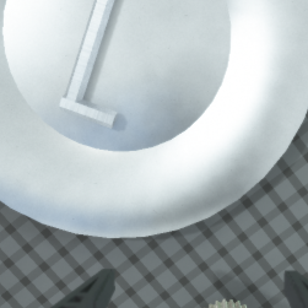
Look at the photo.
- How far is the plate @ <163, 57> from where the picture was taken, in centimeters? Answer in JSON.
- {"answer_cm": 20.1}
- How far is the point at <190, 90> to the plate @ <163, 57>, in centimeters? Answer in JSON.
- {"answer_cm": 2.0}
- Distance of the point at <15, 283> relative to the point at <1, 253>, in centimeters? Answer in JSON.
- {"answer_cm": 1.7}
